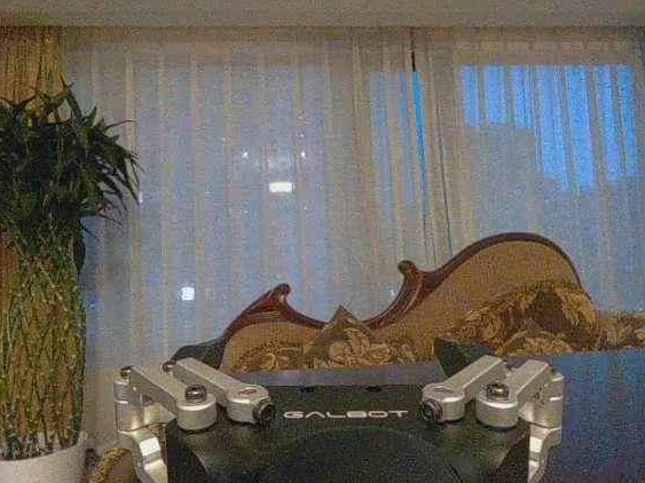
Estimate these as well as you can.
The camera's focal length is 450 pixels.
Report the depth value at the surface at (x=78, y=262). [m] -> 1.94
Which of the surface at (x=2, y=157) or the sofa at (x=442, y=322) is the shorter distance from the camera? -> surface at (x=2, y=157)
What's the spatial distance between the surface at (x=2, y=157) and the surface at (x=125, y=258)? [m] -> 0.98
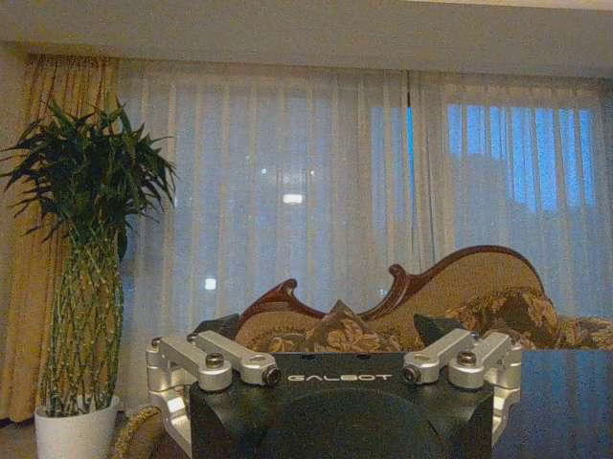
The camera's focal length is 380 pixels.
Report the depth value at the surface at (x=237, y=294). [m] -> 2.59
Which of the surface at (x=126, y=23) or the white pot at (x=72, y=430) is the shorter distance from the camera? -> white pot at (x=72, y=430)
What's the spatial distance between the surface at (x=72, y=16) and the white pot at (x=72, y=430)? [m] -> 2.07
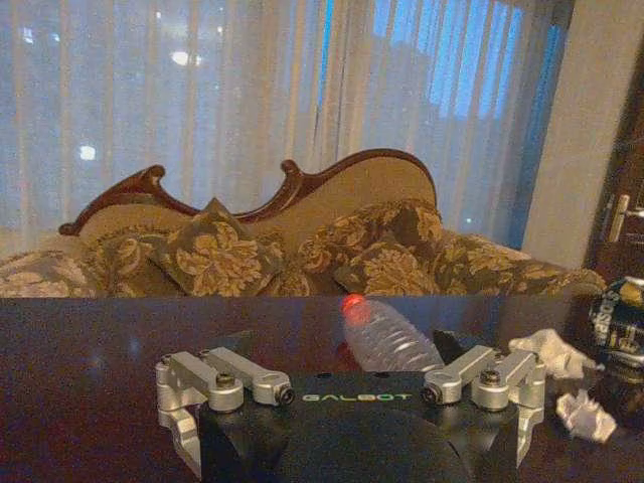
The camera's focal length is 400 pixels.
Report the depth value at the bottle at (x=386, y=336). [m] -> 0.35
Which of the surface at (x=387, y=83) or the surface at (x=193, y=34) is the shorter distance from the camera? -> surface at (x=193, y=34)
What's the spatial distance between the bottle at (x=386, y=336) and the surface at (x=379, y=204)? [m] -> 1.45
